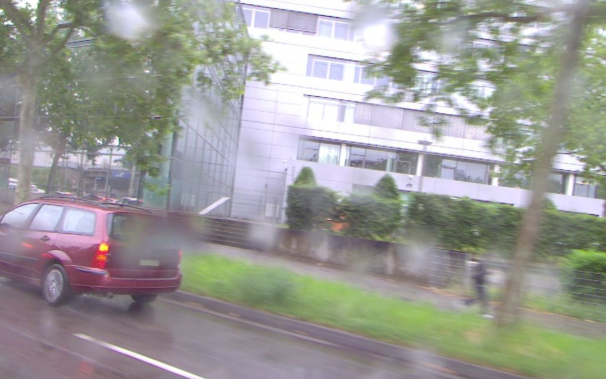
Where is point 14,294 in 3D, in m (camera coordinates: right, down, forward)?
(-4.30, 1.52, 8.05)

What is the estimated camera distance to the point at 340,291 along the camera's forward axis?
10.6 m

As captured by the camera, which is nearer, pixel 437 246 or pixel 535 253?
pixel 535 253

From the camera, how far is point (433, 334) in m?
7.86

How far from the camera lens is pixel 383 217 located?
20187mm

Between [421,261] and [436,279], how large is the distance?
0.90m

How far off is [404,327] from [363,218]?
38.8ft

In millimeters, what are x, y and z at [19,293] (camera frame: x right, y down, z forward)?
(-4281, 1520, 8152)

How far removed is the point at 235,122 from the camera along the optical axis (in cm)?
5044

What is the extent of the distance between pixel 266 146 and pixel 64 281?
43.1 meters

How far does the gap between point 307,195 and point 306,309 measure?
13.0m

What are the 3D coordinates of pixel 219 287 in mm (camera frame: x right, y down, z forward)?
(-1464, 1673, 9382)

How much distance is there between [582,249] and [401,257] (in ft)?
22.2

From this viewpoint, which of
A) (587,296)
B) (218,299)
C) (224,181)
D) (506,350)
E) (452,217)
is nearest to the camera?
(506,350)

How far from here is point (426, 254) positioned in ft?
60.1

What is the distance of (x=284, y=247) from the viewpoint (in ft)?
72.0

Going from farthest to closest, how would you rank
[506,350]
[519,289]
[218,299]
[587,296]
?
[587,296] → [218,299] → [519,289] → [506,350]

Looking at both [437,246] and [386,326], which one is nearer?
[386,326]

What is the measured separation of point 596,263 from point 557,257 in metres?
3.98

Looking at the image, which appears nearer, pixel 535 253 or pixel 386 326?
pixel 386 326

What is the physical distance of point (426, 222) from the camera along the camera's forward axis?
18958mm

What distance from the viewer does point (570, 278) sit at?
634 inches

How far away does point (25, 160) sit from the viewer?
16.8m
